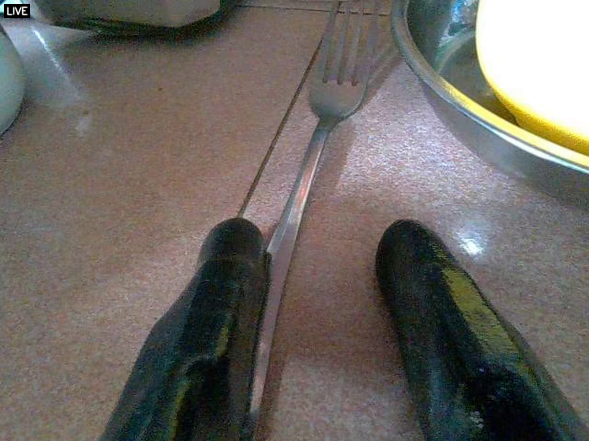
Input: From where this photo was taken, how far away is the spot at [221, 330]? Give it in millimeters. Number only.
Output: 63
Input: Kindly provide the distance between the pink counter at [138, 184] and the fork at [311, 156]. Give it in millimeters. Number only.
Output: 64
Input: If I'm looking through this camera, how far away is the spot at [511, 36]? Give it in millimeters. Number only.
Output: 99
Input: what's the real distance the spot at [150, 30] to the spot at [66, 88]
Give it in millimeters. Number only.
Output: 49
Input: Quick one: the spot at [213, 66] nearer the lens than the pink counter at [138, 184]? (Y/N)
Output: N
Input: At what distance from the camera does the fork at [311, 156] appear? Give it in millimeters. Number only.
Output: 132
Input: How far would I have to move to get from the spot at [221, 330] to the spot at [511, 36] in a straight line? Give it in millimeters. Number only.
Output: 105
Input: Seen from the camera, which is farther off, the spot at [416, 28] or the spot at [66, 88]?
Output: spot at [66, 88]
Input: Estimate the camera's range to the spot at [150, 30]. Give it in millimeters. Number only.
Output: 182
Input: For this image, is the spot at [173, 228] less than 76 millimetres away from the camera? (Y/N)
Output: N
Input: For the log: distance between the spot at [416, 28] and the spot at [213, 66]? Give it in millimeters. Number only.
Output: 92
